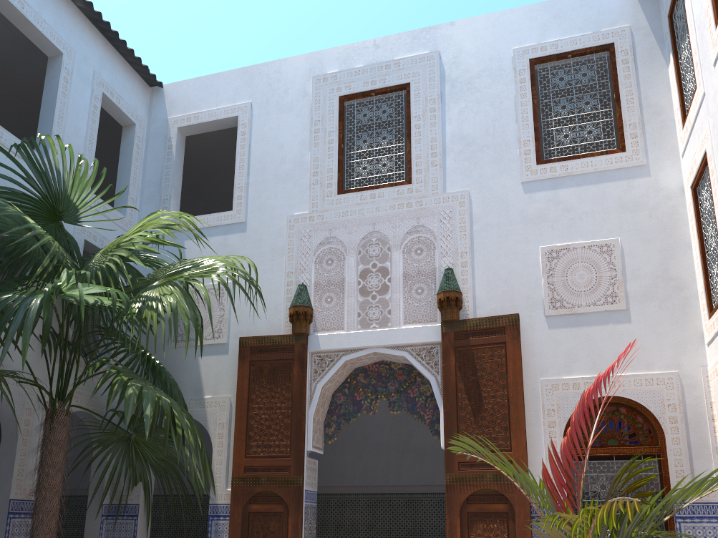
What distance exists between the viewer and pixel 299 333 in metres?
5.02

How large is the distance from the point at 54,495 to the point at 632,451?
3.78 metres

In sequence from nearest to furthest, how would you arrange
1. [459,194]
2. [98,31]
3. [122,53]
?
[459,194] → [98,31] → [122,53]

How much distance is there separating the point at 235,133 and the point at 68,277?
4.32 meters

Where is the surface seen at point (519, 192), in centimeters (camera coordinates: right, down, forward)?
(125, -59, 503)

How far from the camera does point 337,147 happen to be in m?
5.68

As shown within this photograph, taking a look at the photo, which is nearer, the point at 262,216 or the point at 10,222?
the point at 10,222

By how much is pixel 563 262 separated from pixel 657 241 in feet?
2.13

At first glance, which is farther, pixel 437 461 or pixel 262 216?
pixel 437 461

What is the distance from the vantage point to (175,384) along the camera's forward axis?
4.54m

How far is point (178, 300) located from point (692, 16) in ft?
12.2

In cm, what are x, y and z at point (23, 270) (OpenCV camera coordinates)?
(-224, 2, 423)

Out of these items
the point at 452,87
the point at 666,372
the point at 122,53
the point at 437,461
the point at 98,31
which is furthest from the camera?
the point at 437,461

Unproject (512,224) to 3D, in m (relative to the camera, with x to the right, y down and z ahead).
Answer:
(1.18, -0.33, 4.94)

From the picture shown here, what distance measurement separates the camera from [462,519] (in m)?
4.12

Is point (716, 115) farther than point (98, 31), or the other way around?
point (98, 31)

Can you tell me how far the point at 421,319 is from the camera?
4.85 metres

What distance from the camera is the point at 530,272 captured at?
475 cm

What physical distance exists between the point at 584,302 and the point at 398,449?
3.50 metres

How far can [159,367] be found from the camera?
15.6ft

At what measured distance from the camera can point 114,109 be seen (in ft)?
19.9

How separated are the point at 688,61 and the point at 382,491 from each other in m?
5.12

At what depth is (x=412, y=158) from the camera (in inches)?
213
